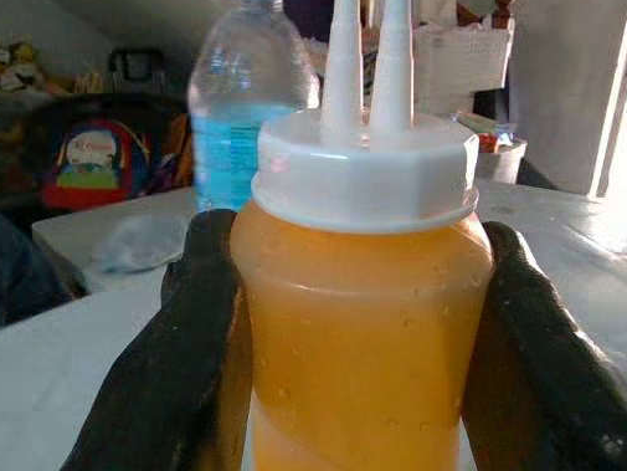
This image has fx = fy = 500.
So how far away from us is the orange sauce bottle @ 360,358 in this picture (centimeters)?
7.0 cm
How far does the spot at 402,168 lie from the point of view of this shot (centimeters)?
6.2 cm
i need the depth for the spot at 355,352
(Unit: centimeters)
6.9 cm
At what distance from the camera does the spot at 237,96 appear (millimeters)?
219 mm
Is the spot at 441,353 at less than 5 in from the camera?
Yes
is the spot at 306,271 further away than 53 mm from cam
Yes
